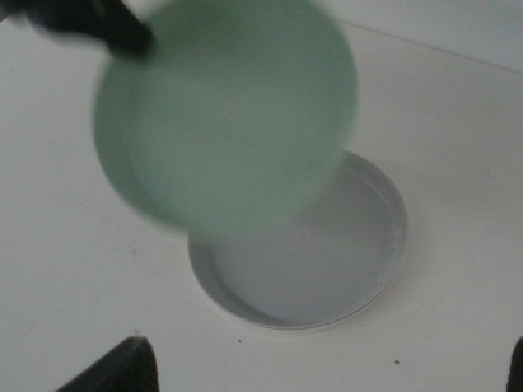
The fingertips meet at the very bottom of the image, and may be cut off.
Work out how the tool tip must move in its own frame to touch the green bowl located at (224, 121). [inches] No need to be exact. left by 2 inches, up by 0 inches, forward by 12 inches
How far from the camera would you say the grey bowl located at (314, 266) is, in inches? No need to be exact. 19 inches
